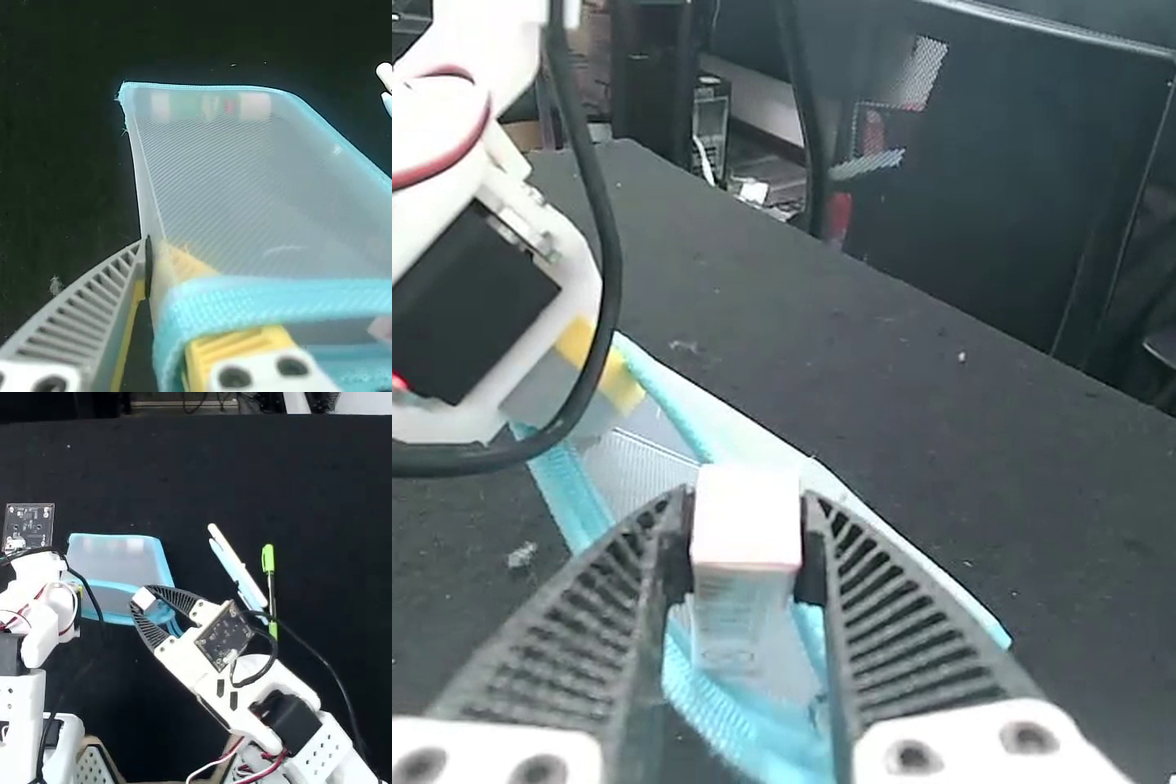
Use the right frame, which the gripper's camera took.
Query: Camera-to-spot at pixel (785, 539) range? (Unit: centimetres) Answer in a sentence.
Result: The spot at pixel (785, 539) sits about 12.2cm away.
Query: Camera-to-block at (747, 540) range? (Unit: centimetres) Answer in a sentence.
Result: The block at (747, 540) sits about 12.2cm away.
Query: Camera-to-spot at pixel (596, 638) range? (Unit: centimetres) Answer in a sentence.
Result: The spot at pixel (596, 638) sits about 9.3cm away.
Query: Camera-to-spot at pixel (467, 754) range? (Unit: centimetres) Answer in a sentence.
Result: The spot at pixel (467, 754) sits about 7.3cm away.
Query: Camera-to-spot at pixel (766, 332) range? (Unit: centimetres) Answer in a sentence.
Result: The spot at pixel (766, 332) sits about 46.0cm away.
